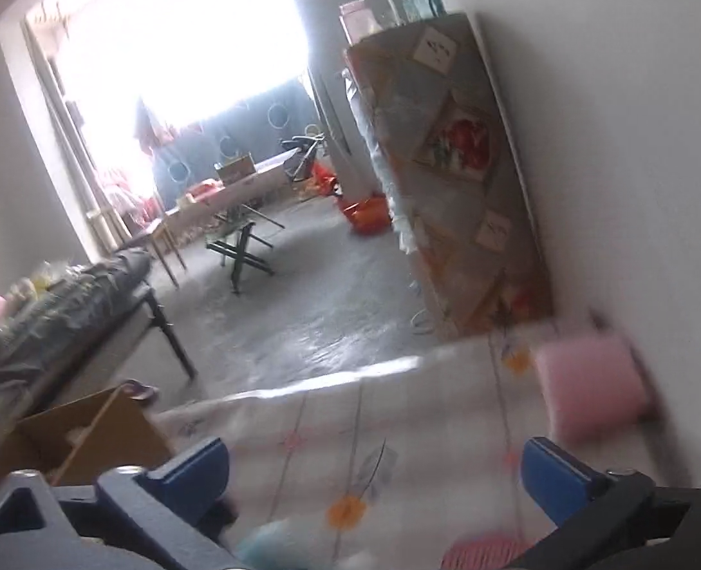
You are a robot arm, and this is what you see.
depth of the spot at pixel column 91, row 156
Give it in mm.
~3188 mm

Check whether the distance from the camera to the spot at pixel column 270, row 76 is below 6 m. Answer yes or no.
Yes

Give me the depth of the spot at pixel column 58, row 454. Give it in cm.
~59.0 cm

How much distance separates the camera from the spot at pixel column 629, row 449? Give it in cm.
~30.2 cm

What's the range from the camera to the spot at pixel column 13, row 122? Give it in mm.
~2594 mm

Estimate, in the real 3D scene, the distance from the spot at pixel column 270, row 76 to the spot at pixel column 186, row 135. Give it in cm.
~87.3 cm

